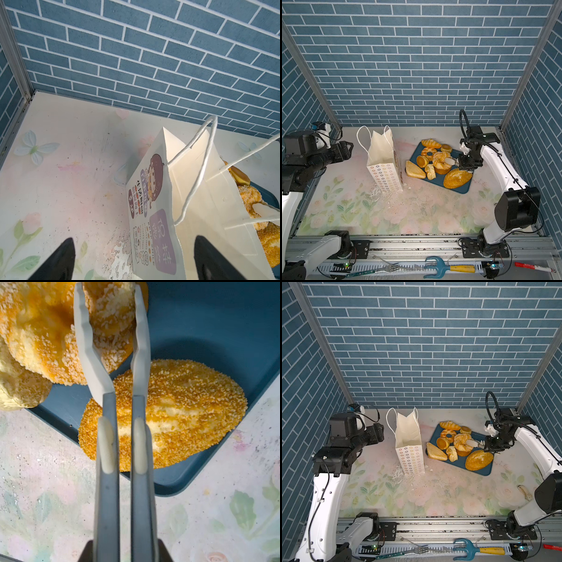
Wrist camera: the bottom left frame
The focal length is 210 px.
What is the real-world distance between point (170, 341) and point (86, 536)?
27.1 cm

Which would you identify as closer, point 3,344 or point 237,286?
point 3,344

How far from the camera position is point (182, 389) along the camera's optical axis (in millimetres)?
177

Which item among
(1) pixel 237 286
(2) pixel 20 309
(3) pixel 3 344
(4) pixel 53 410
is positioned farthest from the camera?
(4) pixel 53 410

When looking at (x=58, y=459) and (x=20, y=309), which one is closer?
(x=20, y=309)

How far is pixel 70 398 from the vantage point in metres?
0.25

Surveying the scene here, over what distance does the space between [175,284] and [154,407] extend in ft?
0.39

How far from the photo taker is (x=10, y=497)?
297mm

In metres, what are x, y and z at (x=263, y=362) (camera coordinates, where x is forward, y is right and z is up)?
(0.217, 0.120, 0.054)

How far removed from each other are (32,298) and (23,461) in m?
0.22

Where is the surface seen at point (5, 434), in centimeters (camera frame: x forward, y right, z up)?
(27.4, -18.9, -1.7)

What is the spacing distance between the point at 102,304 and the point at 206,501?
0.755 ft

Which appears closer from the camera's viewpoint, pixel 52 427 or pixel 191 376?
pixel 191 376

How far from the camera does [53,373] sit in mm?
143

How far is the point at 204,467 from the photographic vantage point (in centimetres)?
23.6

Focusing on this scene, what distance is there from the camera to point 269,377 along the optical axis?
0.21 m

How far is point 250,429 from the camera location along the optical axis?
23.7cm

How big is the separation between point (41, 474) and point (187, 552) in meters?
0.22

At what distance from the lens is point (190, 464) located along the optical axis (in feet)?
0.82

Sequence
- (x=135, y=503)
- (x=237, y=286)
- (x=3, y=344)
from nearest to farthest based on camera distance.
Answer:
1. (x=135, y=503)
2. (x=3, y=344)
3. (x=237, y=286)

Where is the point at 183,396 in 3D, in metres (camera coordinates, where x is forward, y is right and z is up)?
(0.175, 0.035, 0.019)

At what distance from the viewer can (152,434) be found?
18.4cm

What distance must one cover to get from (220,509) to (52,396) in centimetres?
24.4
